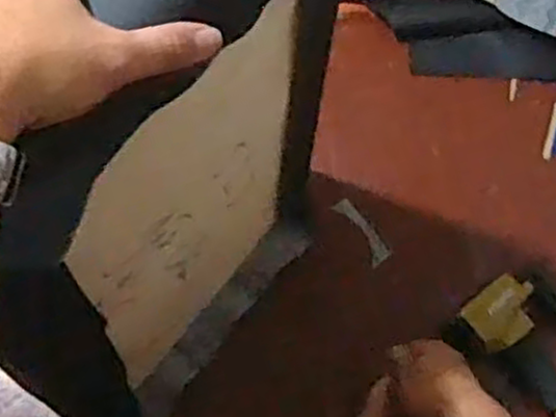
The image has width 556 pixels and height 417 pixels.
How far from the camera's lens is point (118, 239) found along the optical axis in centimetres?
55.8

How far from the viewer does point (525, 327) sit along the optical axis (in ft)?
2.75

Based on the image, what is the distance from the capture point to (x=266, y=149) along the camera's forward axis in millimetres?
708

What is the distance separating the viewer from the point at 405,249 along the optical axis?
90.6 centimetres

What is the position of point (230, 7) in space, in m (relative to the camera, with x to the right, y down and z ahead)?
(-0.026, -0.119, 0.458)

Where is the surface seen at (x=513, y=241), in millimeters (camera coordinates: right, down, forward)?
(296, 40, 951)

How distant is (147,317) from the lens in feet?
2.36

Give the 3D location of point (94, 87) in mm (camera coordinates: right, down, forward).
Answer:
(-82, -57, 366)

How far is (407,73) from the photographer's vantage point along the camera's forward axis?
989 mm

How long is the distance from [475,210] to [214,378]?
369 millimetres

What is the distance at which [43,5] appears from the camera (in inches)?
14.32

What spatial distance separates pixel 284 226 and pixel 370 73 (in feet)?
0.80

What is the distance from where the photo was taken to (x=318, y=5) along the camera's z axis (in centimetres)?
57.6

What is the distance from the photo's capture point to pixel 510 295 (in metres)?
0.84
